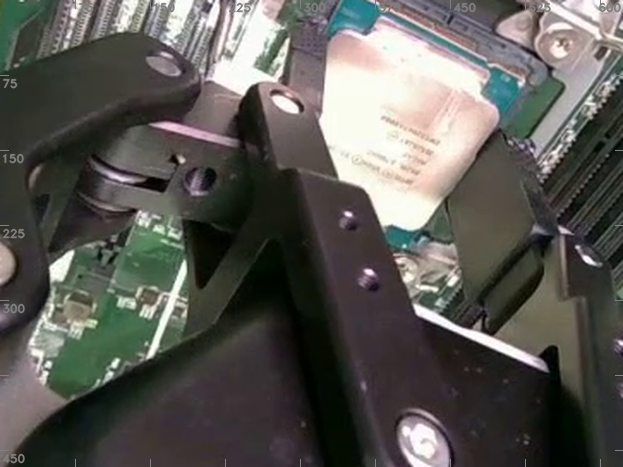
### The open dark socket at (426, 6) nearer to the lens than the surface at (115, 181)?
No

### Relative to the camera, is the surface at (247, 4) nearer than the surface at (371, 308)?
No

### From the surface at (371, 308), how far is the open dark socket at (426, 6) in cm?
I'd say 8.6 cm.

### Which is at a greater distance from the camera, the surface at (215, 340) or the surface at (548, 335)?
Farther: the surface at (548, 335)

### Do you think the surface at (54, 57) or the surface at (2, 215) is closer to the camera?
The surface at (2, 215), I think.

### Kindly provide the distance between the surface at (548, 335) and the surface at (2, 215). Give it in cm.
My estimate is 7.4 cm.

